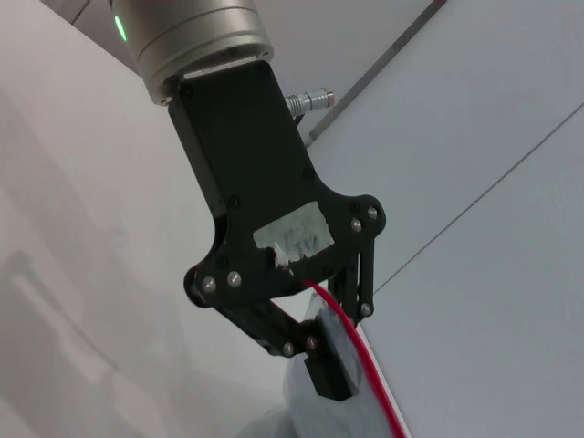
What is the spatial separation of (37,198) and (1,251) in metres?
0.069

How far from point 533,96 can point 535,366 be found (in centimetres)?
34.9

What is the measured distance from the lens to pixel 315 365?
0.237m

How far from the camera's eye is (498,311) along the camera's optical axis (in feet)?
2.046

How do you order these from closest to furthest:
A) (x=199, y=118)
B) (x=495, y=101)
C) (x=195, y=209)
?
(x=199, y=118), (x=195, y=209), (x=495, y=101)

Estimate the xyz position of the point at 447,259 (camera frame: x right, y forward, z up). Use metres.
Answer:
(0.193, 0.715, -0.051)

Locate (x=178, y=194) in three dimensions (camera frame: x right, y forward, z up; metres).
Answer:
(-0.118, 0.544, 0.025)

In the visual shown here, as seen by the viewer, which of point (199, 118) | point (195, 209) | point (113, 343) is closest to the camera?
point (199, 118)

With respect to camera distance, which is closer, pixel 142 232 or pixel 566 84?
pixel 142 232

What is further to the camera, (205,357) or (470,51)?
(470,51)

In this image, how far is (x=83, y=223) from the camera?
0.393 meters

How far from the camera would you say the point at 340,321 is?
0.223 m

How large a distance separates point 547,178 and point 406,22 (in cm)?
47.7

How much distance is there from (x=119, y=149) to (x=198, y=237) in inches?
4.44

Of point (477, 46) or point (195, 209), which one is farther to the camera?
point (477, 46)

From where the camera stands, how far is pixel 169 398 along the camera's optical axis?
329 millimetres

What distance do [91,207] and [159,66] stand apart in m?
0.223

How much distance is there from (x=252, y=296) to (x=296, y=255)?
0.082 ft

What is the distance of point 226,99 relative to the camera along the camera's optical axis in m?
0.230

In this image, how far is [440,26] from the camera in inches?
37.80

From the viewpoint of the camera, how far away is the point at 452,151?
79.3cm

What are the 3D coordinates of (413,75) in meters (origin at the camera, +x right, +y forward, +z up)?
(0.200, 0.959, 0.251)

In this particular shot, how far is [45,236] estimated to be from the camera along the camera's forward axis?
35.2 cm
